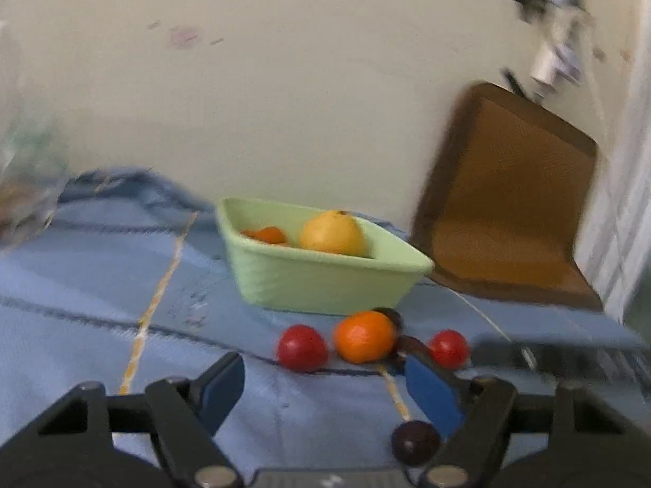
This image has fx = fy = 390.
Width of the red fruit located at x=301, y=347 please.
31 millimeters
With the gripper opened to 90 millimeters, will the orange located at x=362, y=336 fit between the fingers? Yes or no?
Yes
what depth is the pale green basket located at x=321, y=284 at
282 millimeters
Which one is closer to the lens, the blue cloth located at x=59, y=327 or the large yellow fruit located at x=332, y=233, in this image?
The blue cloth
